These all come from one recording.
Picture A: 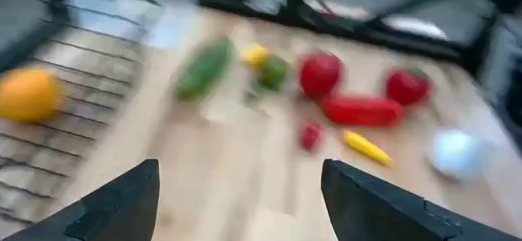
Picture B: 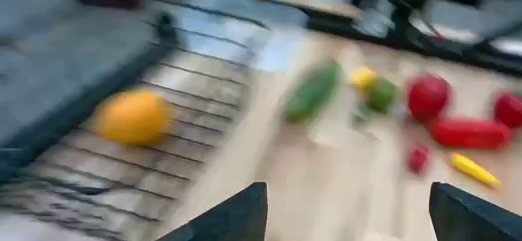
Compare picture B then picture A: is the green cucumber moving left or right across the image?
left
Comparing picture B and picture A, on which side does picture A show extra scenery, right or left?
right
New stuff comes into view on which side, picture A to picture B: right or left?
left
